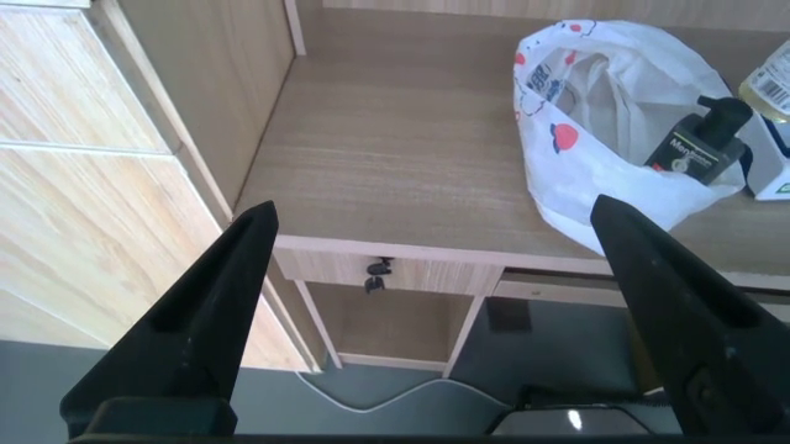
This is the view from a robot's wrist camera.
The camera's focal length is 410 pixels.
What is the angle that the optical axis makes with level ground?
56°.
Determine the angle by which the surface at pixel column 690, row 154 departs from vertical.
6°.
